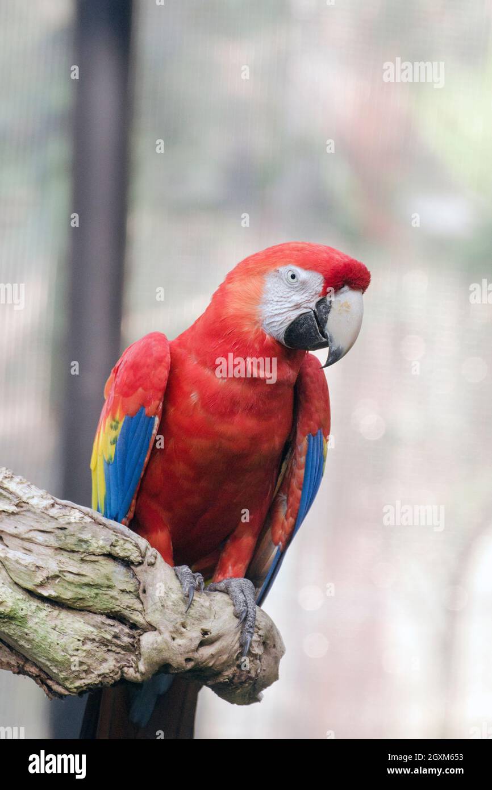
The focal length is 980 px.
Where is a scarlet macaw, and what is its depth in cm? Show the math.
Location: (230, 423)
Edge pixels: (170, 561), (305, 245)
Size in the image = √((305 - 170)² + (561 - 245)²) = 344 px
True size ≈ 34.0 cm
Depth = focal length × true size / size in the image = 980 × 34.0 / 344 = 96.9 cm
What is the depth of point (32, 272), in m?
1.212
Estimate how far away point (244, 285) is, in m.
0.948
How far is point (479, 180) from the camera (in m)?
1.295
